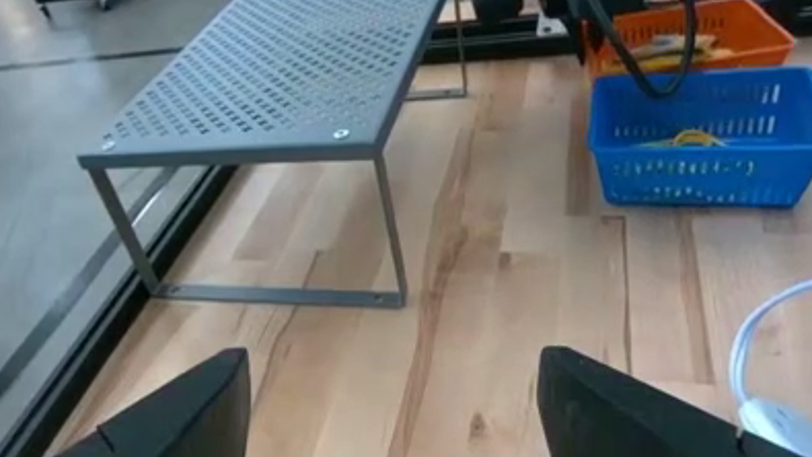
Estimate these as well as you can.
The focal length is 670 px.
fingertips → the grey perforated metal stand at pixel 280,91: 0.384 meters
